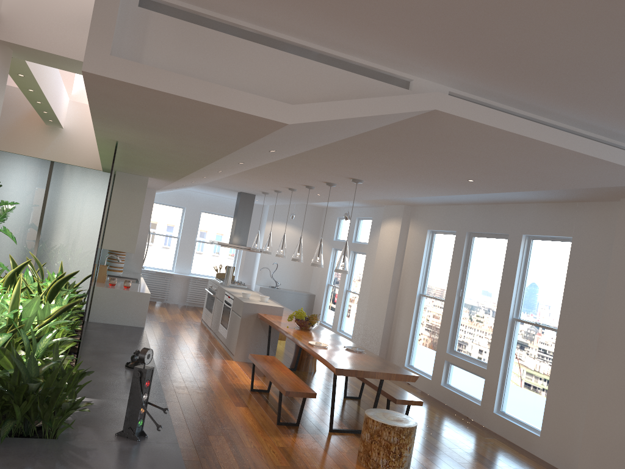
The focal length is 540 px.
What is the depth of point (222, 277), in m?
10.30
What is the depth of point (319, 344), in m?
5.92
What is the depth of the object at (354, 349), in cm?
603.0
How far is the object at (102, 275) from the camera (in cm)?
721.7
